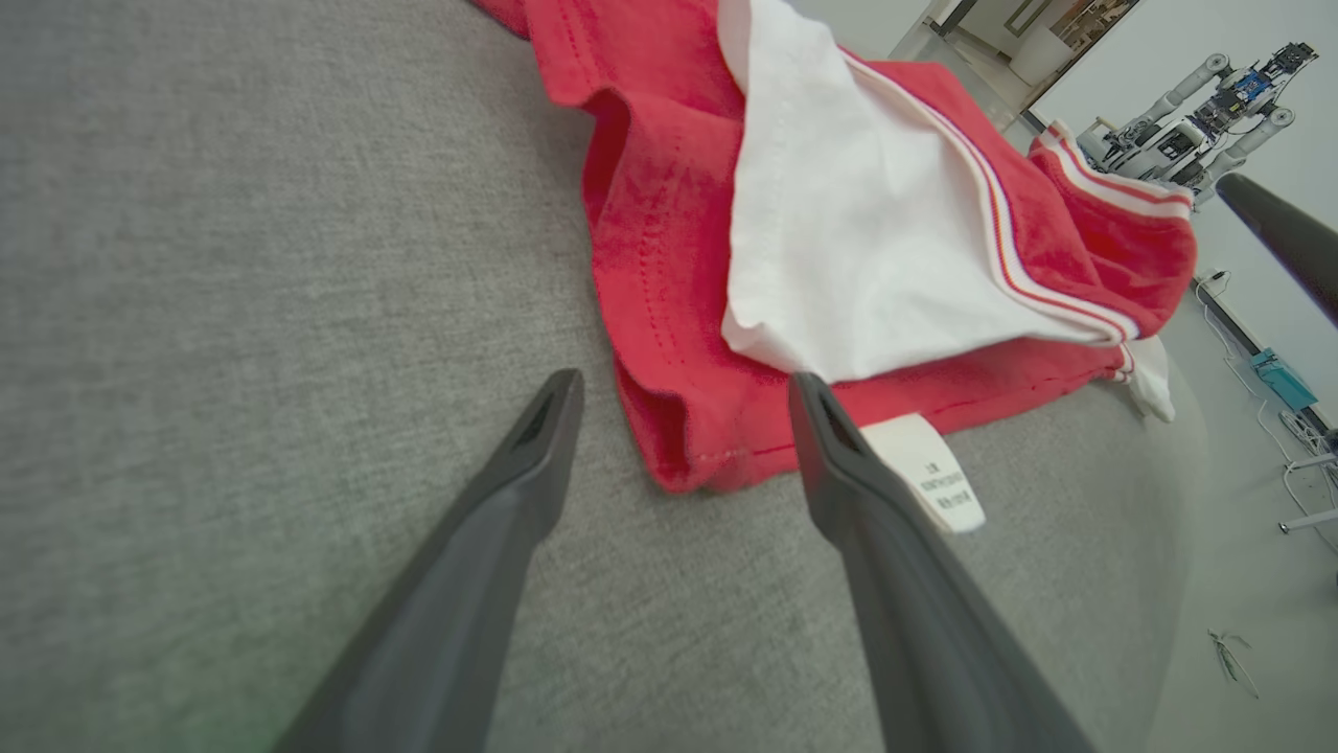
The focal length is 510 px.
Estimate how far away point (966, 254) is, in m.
0.155
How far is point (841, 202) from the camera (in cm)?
12.9
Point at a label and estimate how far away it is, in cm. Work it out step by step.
Location: (925, 472)
Edges: (888, 421), (977, 527)
Size in the image = sqrt((977 - 888)**2 + (527 - 421)**2) = 138 px
Physical size ~ 3.3 cm
Distance = focal length * physical size / size in the image = 510 * 3.3 / 138 = 12.2 cm
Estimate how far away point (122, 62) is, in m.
0.088
